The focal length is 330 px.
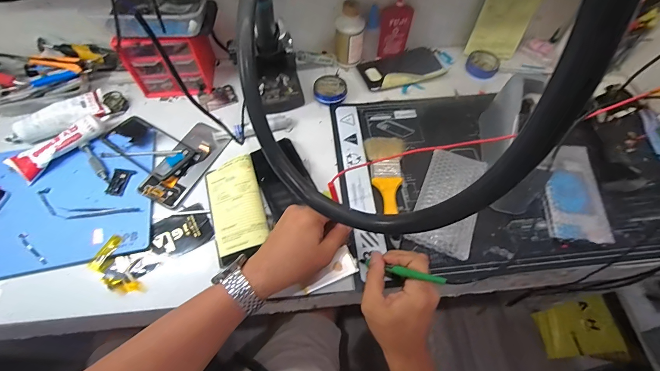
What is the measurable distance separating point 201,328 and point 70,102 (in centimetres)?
49.0

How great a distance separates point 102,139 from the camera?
56.6cm

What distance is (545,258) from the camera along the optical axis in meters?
0.476

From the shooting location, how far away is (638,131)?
0.580 meters

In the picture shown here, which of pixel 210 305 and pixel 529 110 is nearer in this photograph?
pixel 210 305

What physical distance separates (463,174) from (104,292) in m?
0.554

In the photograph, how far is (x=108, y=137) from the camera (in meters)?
0.564

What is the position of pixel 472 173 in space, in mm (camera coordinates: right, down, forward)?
(223, -19, 511)

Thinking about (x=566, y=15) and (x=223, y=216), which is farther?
(x=566, y=15)

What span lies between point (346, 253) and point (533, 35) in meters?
0.629

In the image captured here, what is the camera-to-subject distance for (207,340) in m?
0.362

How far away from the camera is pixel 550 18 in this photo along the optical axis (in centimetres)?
67.4

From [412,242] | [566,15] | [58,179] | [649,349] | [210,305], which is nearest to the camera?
[210,305]

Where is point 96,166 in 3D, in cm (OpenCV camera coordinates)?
(-38.1, -3.1, 53.2)

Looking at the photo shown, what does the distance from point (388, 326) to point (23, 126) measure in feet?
2.223

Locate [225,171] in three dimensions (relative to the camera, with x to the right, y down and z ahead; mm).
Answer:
(-164, -22, 513)

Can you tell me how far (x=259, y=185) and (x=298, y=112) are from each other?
0.549ft

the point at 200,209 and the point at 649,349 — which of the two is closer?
the point at 200,209

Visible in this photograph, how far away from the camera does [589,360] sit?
1.028 metres

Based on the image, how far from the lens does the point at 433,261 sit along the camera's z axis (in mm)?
469

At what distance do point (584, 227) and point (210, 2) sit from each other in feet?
2.255

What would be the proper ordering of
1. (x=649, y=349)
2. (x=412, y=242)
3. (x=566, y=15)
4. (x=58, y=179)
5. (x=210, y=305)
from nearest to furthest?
1. (x=210, y=305)
2. (x=412, y=242)
3. (x=58, y=179)
4. (x=566, y=15)
5. (x=649, y=349)

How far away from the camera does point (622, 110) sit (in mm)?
601
